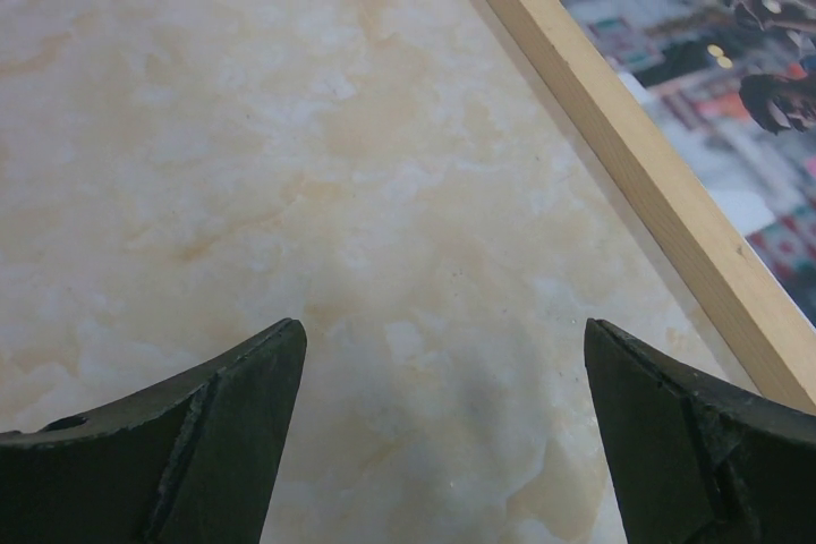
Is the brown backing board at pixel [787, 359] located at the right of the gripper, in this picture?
Yes
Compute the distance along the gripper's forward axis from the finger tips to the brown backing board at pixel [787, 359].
0.5 in
